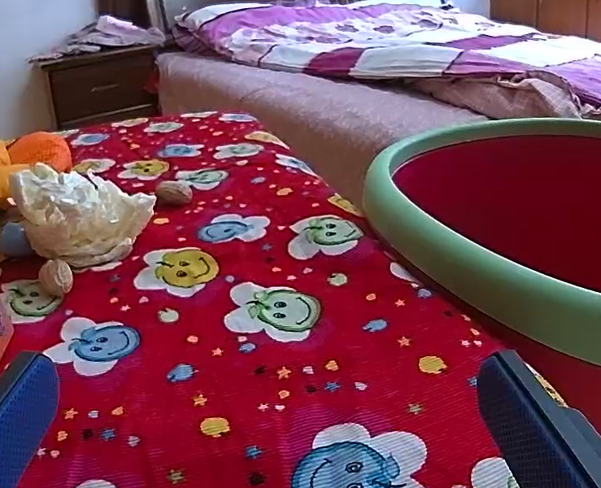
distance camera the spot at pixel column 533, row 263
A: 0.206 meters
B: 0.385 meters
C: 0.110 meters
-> B
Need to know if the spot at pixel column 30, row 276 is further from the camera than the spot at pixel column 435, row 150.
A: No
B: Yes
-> A
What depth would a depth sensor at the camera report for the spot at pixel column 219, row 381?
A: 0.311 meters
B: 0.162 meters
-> B
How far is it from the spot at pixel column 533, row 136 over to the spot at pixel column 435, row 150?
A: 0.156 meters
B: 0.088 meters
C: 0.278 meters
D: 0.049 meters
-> B
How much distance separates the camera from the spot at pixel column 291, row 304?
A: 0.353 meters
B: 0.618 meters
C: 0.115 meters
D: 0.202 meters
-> D
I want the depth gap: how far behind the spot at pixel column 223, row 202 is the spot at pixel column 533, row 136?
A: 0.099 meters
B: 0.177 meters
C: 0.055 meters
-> C
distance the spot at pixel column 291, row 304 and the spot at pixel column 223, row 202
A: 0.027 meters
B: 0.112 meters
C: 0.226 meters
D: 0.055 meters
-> B
